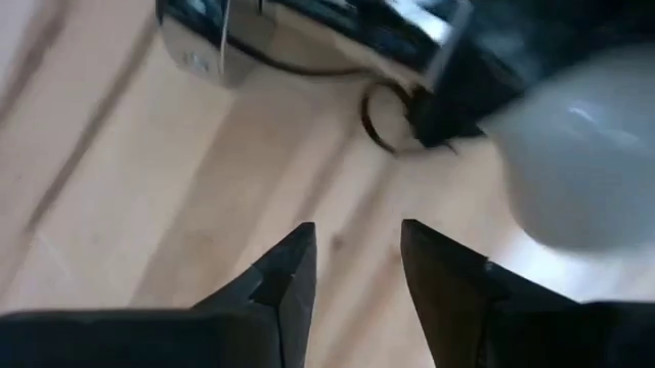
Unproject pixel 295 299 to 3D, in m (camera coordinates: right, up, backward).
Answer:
(-0.007, -0.025, -0.072)

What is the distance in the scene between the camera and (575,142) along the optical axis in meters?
0.105

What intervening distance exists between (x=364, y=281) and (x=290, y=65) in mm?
139

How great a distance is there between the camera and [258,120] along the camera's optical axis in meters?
0.176

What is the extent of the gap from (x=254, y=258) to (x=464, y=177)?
0.144m

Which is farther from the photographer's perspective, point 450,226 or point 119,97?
point 450,226

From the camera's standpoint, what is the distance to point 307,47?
0.573 feet

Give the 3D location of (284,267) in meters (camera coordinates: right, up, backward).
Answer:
(-0.009, -0.018, -0.073)

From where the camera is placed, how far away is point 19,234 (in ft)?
0.515

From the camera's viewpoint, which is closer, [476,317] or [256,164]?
[476,317]

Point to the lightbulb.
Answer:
[583, 163]

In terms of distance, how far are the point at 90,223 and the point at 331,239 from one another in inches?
5.00

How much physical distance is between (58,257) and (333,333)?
0.521 feet

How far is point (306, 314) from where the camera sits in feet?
0.289

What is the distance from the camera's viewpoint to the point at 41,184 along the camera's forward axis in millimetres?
156

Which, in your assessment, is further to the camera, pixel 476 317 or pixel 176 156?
pixel 176 156

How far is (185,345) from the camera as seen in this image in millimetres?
35

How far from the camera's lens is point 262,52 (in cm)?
17.0
